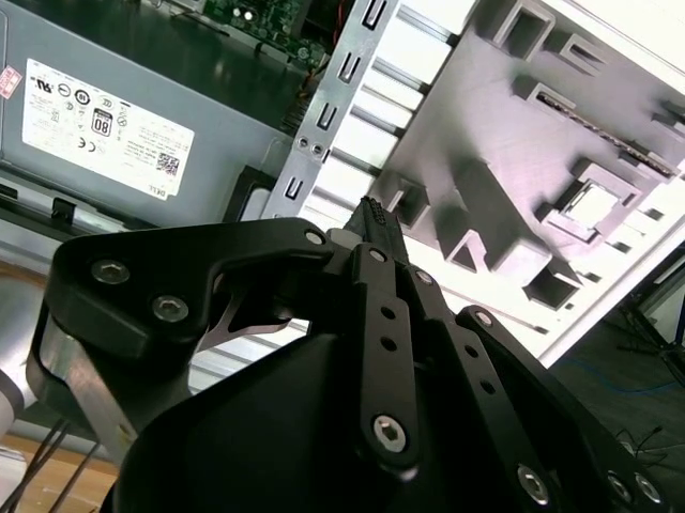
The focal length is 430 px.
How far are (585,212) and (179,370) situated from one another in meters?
0.383

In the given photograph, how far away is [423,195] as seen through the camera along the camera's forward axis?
35.5cm

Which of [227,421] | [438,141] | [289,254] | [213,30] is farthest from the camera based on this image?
[438,141]

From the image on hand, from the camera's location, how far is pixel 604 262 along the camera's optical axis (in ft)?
1.370

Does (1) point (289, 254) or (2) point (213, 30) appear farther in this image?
(2) point (213, 30)

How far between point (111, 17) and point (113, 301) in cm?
21.4

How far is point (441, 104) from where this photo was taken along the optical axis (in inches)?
13.30

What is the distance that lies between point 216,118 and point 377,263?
0.122 meters

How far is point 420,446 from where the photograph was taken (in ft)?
0.218

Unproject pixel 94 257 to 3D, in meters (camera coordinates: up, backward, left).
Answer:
(-0.001, -0.080, 0.047)

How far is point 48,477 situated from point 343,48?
0.843 meters

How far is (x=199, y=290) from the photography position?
0.084 metres

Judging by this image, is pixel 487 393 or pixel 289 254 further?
pixel 289 254

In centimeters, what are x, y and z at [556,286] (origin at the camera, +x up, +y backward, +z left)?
(-3.2, -40.0, -20.4)

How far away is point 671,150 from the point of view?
0.348 m

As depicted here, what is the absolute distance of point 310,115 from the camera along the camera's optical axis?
183 mm

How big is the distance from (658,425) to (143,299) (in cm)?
241.3

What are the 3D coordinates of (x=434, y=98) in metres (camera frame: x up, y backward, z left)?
(0.123, -0.336, -0.074)

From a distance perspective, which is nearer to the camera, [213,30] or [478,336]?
[478,336]

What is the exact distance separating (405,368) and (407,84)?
302mm

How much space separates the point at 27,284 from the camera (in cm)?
42.9

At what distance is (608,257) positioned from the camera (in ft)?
1.360

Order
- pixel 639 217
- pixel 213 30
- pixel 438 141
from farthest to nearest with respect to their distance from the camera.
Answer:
pixel 639 217
pixel 438 141
pixel 213 30
